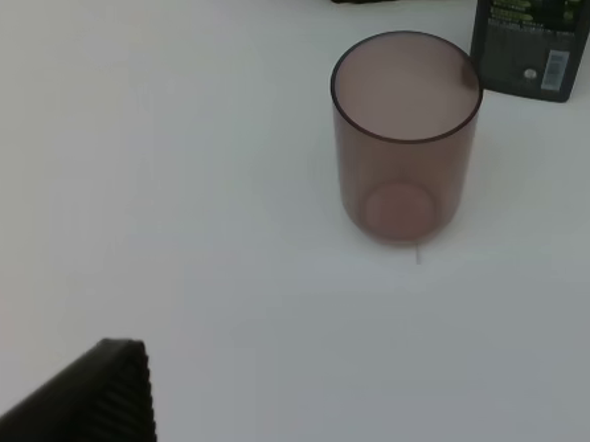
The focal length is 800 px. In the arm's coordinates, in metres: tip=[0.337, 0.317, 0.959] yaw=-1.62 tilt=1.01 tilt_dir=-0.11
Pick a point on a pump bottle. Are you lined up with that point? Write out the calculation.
Pump bottle: pixel (541, 27)
Spot straight below the gripper: below the image
Gap right in the image ≈ 0.101 m
Gap up in the image ≈ 0.262 m
Image right, in the arm's axes = (cos(yaw), sin(yaw)) = (cos(-1.62), sin(-1.62)) = (-0.049, -0.999)
Image up, in the arm's axes = (-sin(yaw), cos(yaw)) = (0.999, -0.049)
Move = gap right · image right + gap up · image up = 0.101 · (-0.049, -0.999) + 0.262 · (0.999, -0.049) = (0.257, -0.114) m
New position = tip + move = (0.337, 0.317) + (0.257, -0.114) = (0.594, 0.203) m
Distance to move = √(0.257² + (-0.114)²) = 0.281 m
Lined up (within 0.02 m)? 0.281 ≥ 0.02, so no
